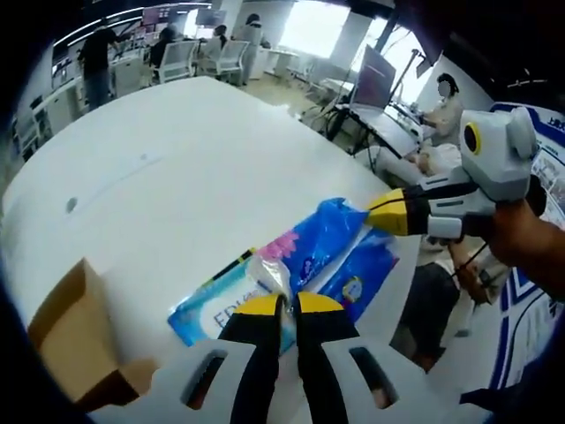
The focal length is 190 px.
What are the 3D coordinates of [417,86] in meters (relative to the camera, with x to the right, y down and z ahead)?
(2.641, -2.568, 2.519)

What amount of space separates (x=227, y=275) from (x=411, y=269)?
379mm

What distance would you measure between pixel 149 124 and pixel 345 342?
605 millimetres

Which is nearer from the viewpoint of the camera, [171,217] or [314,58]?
[171,217]

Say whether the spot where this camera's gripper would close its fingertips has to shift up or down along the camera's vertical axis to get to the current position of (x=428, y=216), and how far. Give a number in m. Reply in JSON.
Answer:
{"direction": "up", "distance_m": 0.045}

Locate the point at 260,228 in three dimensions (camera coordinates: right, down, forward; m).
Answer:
(-0.046, 0.029, 0.298)

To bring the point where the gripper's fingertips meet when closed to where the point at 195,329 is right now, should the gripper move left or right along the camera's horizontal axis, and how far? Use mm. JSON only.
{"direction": "left", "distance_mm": 97}

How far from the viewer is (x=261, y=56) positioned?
2.764 meters

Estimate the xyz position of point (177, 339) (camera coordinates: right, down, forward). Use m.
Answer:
(-0.139, 0.160, 0.158)

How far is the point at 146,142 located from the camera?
335 mm

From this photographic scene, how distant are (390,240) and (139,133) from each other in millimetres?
580

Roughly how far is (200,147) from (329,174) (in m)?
0.314

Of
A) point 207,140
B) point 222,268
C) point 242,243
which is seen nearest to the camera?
point 222,268

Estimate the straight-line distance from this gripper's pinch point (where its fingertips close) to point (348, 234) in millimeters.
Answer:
61

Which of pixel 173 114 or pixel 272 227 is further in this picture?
pixel 173 114

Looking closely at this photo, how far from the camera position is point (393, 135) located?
0.551 metres

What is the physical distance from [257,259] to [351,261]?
6.7 cm

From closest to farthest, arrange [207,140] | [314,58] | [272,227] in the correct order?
[272,227] → [207,140] → [314,58]

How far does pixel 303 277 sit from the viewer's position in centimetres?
11.4

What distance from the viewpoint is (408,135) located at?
26.29 inches

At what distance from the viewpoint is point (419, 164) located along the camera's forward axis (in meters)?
1.231

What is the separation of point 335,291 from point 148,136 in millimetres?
517

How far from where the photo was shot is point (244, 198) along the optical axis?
324mm

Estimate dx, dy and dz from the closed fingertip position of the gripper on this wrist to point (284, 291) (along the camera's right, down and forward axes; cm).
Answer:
(0.0, -0.1, -1.9)

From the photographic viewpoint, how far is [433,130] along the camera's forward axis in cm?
145.0

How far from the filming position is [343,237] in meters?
0.139

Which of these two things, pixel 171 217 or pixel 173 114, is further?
pixel 173 114
